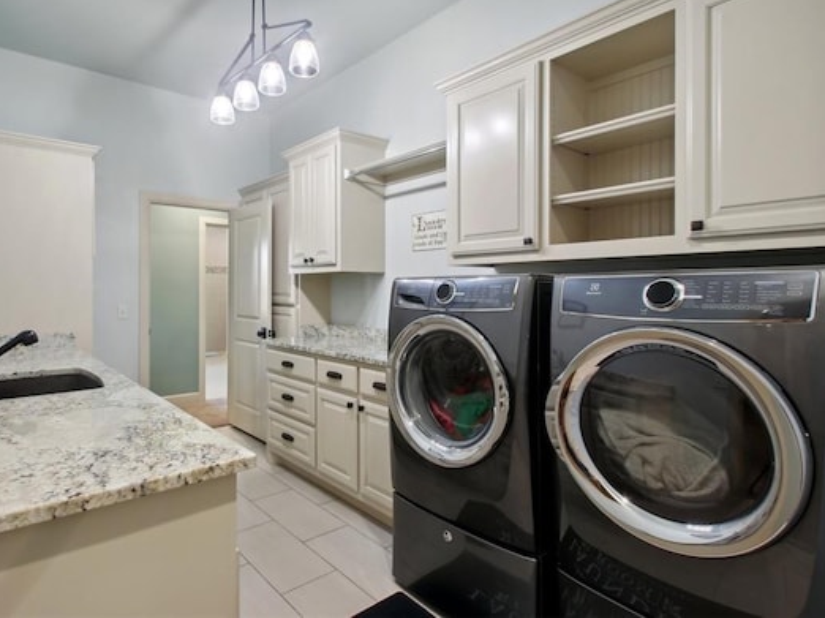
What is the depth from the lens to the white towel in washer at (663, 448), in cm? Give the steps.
Opposite edges: (598, 408), (716, 501)
True size across the line of sight ≈ 40.2 cm
Size in the image = √((716 − 598)² + (501 − 408)²) = 150 px
Focal length ≈ 470 px
Distance = focal length × true size / size in the image = 470 × 40.2 / 150 = 126.0 cm
